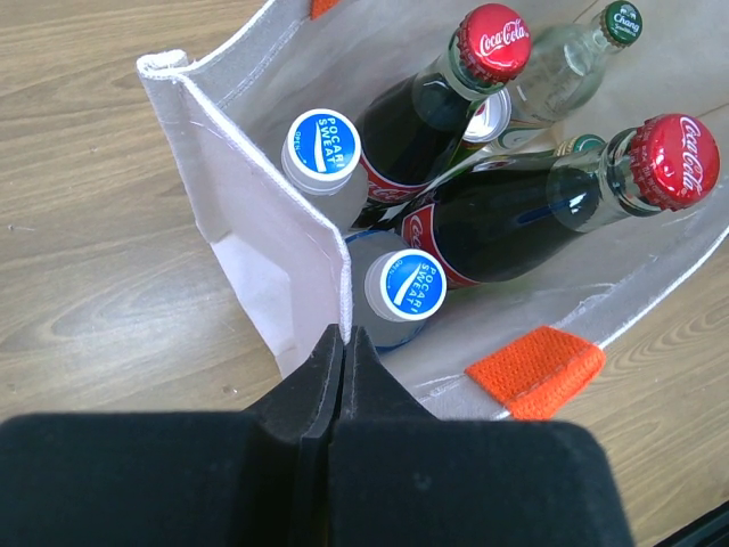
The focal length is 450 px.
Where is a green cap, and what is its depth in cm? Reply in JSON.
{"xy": [621, 27], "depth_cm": 26.8}
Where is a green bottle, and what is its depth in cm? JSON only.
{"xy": [560, 79], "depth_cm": 30.8}
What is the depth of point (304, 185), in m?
0.181
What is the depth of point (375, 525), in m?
0.028
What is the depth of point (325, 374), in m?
0.099
